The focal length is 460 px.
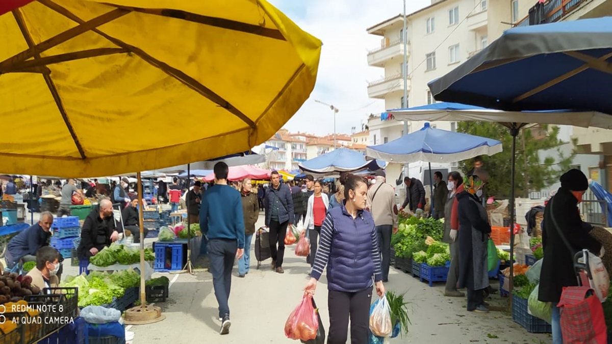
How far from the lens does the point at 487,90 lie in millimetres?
5320

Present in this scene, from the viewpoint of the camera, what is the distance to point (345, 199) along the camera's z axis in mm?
4672

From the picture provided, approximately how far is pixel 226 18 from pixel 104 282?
5.52 m

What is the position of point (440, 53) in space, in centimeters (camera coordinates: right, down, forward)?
(1194, -1052, 4084)

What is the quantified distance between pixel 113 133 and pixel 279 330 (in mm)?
3594

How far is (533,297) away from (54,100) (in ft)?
17.3

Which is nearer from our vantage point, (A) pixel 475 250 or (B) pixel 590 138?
(A) pixel 475 250

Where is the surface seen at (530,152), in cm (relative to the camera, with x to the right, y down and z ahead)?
(764, -68, 1573)

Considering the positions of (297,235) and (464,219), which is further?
(297,235)

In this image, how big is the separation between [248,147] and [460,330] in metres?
4.27

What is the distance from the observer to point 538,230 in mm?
11672

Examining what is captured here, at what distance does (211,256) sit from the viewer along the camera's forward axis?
20.6 feet

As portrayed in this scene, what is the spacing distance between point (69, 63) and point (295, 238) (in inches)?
298

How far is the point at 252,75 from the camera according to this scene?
2949mm

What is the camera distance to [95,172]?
4.41 meters

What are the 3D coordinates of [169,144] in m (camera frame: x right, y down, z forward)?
(-1.24, -0.24, 4.18)

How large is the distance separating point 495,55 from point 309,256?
26.3 ft

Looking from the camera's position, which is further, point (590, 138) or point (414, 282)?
point (590, 138)

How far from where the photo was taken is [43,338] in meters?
3.45

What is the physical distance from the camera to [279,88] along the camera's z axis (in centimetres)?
292

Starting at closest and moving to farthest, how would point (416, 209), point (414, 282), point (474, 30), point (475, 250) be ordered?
point (475, 250) < point (414, 282) < point (416, 209) < point (474, 30)

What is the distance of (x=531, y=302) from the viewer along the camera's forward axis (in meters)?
5.25

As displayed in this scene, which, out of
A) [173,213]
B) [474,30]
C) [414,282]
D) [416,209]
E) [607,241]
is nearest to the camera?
[607,241]
